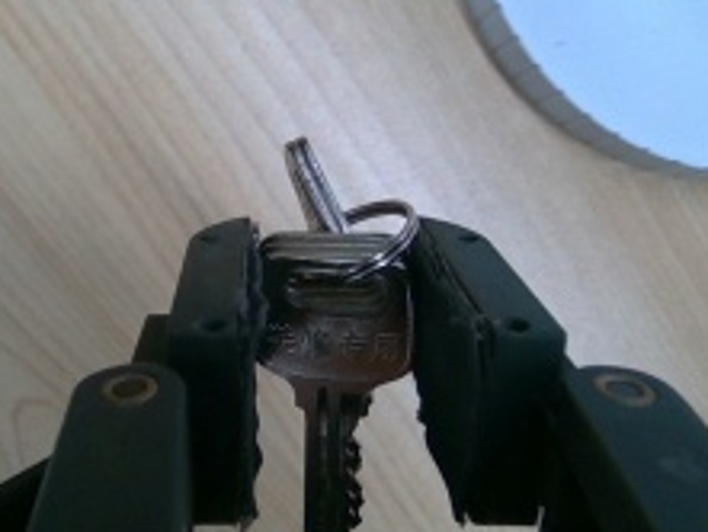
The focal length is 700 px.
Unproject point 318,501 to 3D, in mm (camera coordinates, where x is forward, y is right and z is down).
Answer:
(106, -6, 35)

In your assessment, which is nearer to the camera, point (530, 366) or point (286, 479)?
point (530, 366)

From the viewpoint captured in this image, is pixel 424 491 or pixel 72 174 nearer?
pixel 72 174

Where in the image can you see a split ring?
(376, 229)

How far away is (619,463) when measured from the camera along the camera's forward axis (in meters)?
0.064

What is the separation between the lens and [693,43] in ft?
0.699

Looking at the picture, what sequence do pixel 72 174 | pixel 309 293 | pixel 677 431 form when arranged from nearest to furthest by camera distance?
pixel 677 431, pixel 309 293, pixel 72 174

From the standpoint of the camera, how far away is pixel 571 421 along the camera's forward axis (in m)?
0.073

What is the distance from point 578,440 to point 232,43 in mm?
160

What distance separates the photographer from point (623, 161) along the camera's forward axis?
8.74 inches

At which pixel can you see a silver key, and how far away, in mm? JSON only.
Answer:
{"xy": [331, 366], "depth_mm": 101}

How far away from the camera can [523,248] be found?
21.8 centimetres

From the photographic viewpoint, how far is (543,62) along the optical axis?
201 mm

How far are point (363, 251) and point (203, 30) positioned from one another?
122 millimetres

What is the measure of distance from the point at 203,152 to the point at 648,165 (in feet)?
0.436

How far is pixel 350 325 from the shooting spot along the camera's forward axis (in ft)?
0.336

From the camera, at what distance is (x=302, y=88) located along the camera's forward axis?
201 millimetres

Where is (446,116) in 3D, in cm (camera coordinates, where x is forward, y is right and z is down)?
(21.1, 2.7, -4.5)

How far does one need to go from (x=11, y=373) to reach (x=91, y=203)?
53mm
